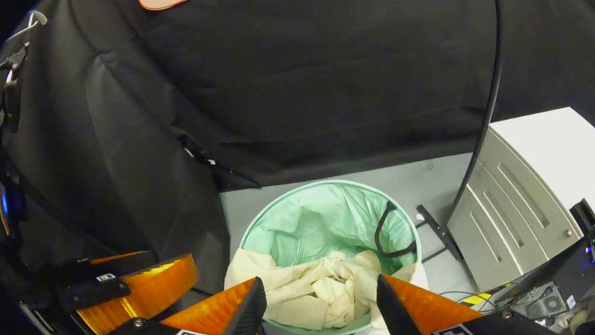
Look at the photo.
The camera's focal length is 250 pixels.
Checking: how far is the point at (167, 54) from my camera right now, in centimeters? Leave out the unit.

67.4

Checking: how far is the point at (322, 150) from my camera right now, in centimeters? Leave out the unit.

108.4

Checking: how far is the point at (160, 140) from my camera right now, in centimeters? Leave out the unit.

90.7

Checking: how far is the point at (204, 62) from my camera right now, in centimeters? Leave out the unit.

73.5

